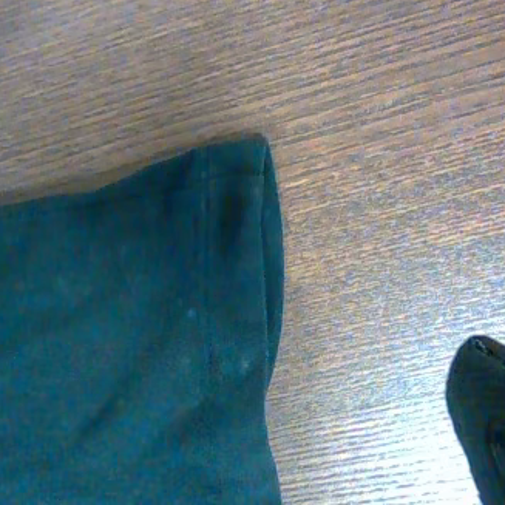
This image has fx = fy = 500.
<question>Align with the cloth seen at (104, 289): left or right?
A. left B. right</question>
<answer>A</answer>
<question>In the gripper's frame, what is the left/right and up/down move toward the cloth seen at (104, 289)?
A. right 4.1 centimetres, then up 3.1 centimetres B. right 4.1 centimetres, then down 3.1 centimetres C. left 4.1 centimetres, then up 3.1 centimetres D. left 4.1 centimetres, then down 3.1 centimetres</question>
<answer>D</answer>
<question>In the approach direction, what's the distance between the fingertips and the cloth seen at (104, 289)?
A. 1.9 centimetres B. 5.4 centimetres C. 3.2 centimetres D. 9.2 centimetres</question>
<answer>D</answer>
